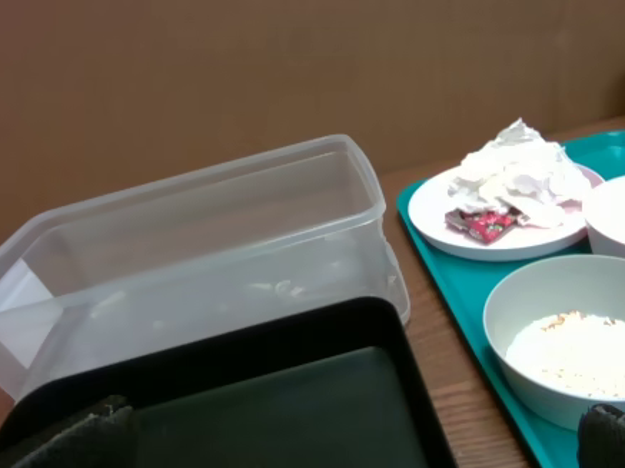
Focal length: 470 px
The white tissue sits 42.6 centimeters from the camera.
The straight-line distance between the gripper tips and the white plate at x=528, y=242 is 35.3 centimeters.
With the gripper as reference, the white tissue sits to the right.
